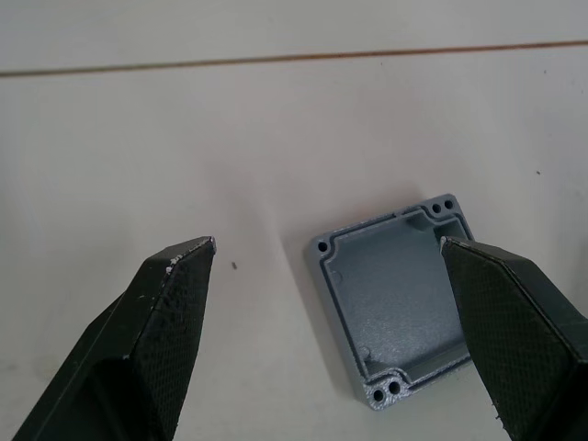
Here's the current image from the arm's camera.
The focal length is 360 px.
Could you check which is nearer to the camera, the surface at (322,255) or the surface at (386,54)? Use a full sentence.
Answer:
Between the surface at (322,255) and the surface at (386,54), the one that comes first in depth is the surface at (322,255).
camera to the lid near (396,303) distance pls
A rough figure will do. Use a full sentence.
Answer:
The z-distance from the camera to the lid near (396,303) is 17 cm.
Okay, the surface at (163,358) versus the surface at (374,280): which one's closer to the camera? Use a full sentence.
Answer:
Between the surface at (163,358) and the surface at (374,280), the one more in the foreground is the surface at (163,358).
How far away from the viewer does the surface at (229,216) sit? A rough figure will do. Use a full sentence.
Answer:
The surface at (229,216) is at a depth of 17 cm.
The surface at (267,258) is how far from the camera? A rough figure will do. Use a full sentence.
Answer:
The image puts the surface at (267,258) at a depth of 17 cm.
Tell me how far into the scene the surface at (417,207) sits, measured from the camera. A rough figure will do. Use a full sentence.
Answer:
The surface at (417,207) appears at a camera distance of 17 cm.
